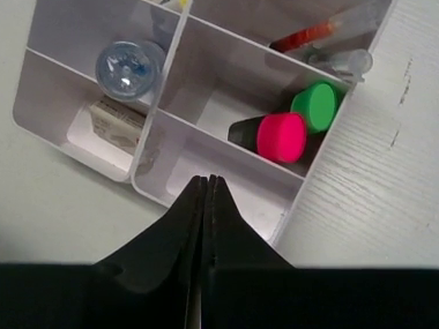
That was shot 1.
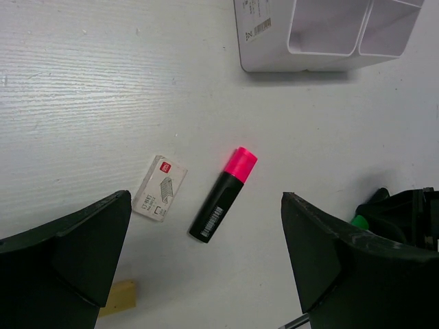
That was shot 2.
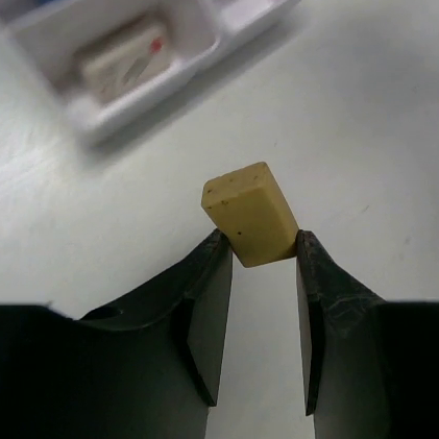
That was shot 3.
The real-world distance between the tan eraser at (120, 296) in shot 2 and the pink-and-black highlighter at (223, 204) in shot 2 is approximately 12.5 centimeters.
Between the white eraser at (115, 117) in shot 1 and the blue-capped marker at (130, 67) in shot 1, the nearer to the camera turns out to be the blue-capped marker.
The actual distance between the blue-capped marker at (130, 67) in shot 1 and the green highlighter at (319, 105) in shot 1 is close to 9.8 centimeters.
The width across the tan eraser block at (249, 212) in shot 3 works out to 2.3 centimeters.
